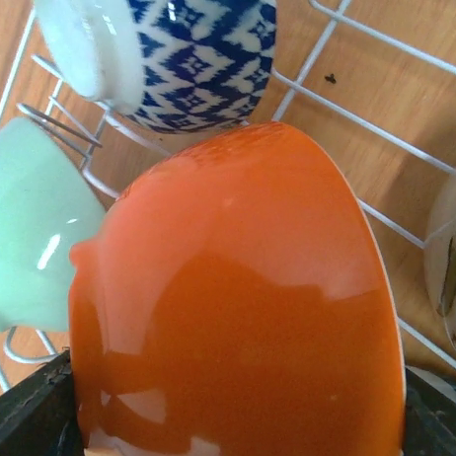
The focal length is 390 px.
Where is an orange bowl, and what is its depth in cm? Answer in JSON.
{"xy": [236, 344], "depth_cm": 7.1}
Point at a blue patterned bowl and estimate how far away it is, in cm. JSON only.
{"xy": [181, 66], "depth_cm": 13.8}
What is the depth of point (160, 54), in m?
0.14
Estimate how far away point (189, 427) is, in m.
0.07
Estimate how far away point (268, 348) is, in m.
0.07
